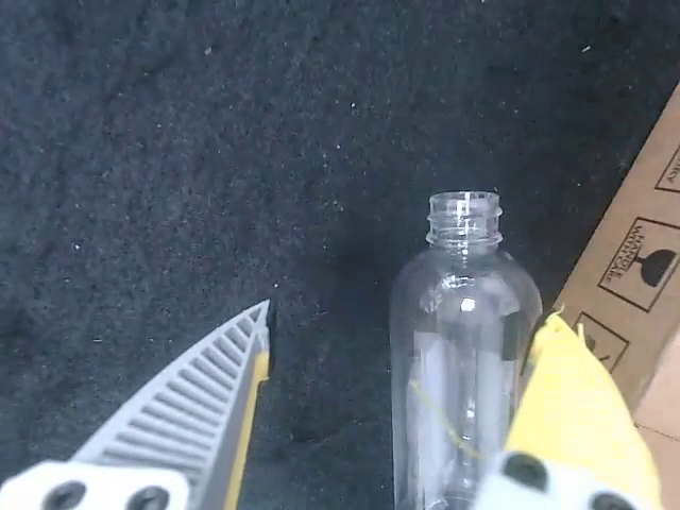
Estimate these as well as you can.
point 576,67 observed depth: 139 mm
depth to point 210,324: 155 mm
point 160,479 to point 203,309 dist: 83 mm
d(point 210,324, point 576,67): 134 mm
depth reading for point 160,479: 73 mm
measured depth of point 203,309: 154 mm
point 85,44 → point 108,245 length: 57 mm
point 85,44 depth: 133 mm
